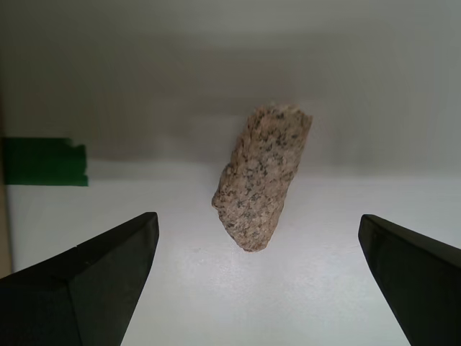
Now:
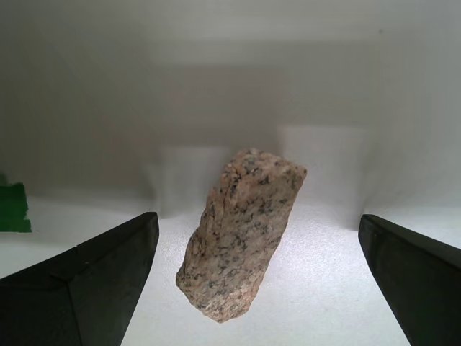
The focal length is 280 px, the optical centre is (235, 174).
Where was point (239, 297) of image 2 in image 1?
[259, 226]
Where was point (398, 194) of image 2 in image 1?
[386, 148]
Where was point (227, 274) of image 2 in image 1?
[252, 197]
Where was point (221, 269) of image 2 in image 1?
[247, 190]
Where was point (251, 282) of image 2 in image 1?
[269, 212]
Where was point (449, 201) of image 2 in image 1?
[429, 153]
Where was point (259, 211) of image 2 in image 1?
[277, 142]
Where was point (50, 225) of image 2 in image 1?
[104, 179]
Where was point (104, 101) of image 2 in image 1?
[153, 77]
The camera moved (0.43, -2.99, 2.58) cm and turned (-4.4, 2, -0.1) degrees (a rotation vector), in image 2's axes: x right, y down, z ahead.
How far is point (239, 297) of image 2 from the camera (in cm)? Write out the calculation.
In image 1: (259, 226)
Lens distortion: small
Corrected for the turn = (259, 226) rotated by (4.4, -2, 0.1) degrees = (249, 204)
Disparity in y = 204 − 297 = -93 px
Pixels from centre = 204 − 174 = 30 px
Depth = (focal length × move down − pixels from centre × move ahead) / disparity = (280 × (-2.99) − 30 × 2.58) / (-93) = (-837.2 − 77.4) / (-93) = -914.6 / (-93) = 9.8 cm
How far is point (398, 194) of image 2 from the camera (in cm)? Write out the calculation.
In image 1: (386, 148)
Lens distortion: small
Corrected for the turn = (386, 148) rotated by (4.4, -2, 0.1) degrees = (375, 127)
Disparity in y = 127 − 194 = -67 px
Pixels from centre = 127 − 174 = -47 px
Depth = (focal length × move down − pixels from centre × move ahead) / disparity = (280 × (-2.99) − (-47) × 2.58) / (-67) = (-837.2 − (-121.26)) / (-67) = -715.94 / (-67) = 10.7 cm
